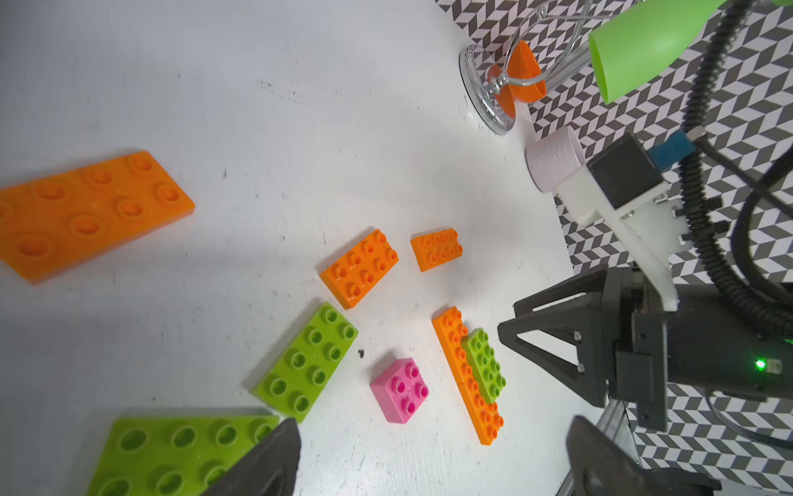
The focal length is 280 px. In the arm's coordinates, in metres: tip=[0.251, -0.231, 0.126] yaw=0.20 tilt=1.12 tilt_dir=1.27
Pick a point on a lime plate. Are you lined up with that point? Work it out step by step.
Lime plate: at (172, 451)
Spot straight below the gripper: (298, 412)
Error right in the image ≈ -0.053 m
Error up in the image ≈ -0.013 m
Image right, in the arm's axes = (cos(yaw), sin(yaw)) = (cos(0.20), sin(0.20)) = (0.980, 0.199)
Image up, in the arm's axes = (-sin(yaw), cos(yaw)) = (-0.199, 0.980)
Move = error right · image right + error up · image up = -0.053 · (0.980, 0.199) + (-0.013) · (-0.199, 0.980) = (-0.049, -0.023) m
Goal = tip + move = (0.251, -0.231) + (-0.049, -0.023) = (0.202, -0.254) m
Distance to move = √((-0.049)² + (-0.023)²) = 0.054 m
Lined up (within 0.02 m)? 0.054 ≥ 0.02, so no
